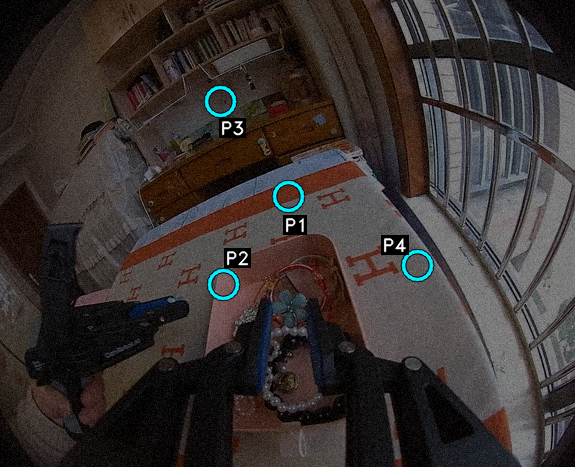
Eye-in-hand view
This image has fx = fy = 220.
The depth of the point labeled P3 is 120 cm.
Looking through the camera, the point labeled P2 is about 23 cm away.
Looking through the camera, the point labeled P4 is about 20 cm away.
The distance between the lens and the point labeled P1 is 40 cm.
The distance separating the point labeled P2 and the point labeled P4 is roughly 21 cm.
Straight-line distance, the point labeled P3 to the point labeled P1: 129 cm.
